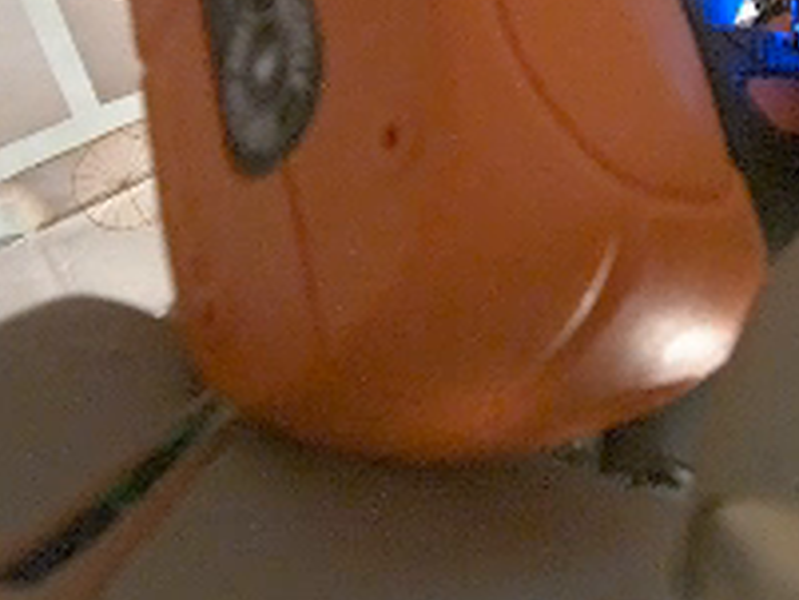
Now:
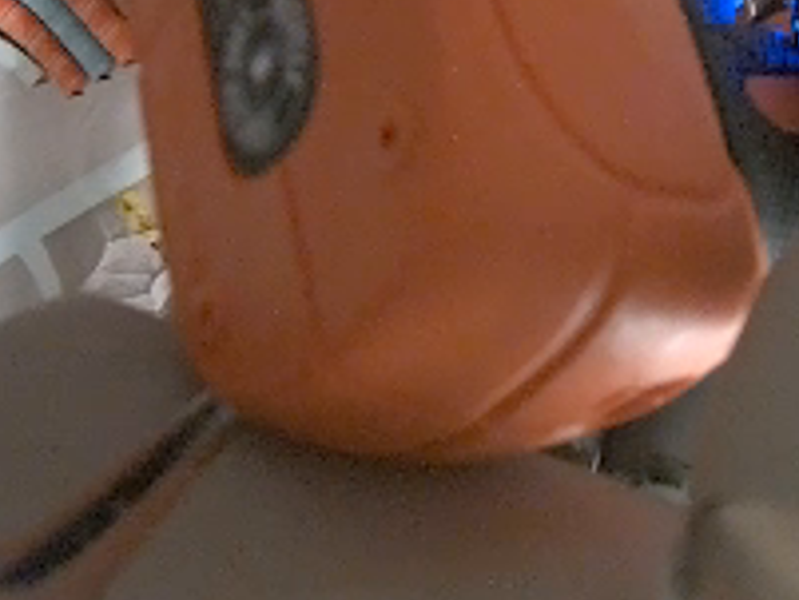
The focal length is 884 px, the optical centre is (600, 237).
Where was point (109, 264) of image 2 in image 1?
out of view
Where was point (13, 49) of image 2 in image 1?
out of view
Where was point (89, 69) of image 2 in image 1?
out of view
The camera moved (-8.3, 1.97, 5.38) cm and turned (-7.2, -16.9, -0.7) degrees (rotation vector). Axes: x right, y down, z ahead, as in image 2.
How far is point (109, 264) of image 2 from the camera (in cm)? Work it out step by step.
Match in image 1: out of view, so can't triangulate
Depth ≈ 53.7 cm
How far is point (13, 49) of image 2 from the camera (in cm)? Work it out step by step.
Match in image 1: out of view, so can't triangulate
Depth ≈ 50.1 cm
